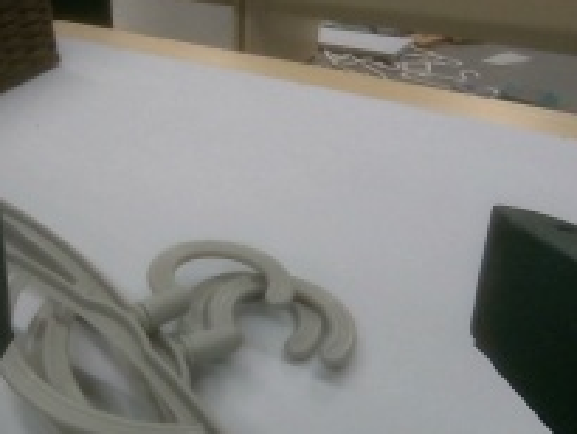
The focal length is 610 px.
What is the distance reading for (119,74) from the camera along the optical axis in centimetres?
52.4

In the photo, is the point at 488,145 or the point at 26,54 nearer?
the point at 488,145

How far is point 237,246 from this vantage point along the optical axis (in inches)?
12.34

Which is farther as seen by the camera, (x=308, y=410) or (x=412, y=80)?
(x=412, y=80)

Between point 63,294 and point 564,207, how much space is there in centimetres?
28.2

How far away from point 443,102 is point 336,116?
116 millimetres

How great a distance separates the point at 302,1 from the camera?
1764 mm

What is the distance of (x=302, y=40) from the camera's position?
2.221m

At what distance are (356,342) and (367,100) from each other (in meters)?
0.263

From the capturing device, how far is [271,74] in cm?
57.8

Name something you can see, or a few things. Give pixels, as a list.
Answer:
- hangers [83, 319]

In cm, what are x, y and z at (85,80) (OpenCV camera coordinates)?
(-17.6, -11.9, 50.9)

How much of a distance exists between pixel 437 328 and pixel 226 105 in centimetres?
26.0

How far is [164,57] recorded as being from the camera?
56.2 centimetres

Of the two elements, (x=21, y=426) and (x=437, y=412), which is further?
(x=437, y=412)

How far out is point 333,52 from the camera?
239.5cm

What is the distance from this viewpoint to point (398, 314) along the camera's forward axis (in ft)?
0.972

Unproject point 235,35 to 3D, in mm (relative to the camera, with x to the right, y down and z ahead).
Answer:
(-167, -560, 1870)
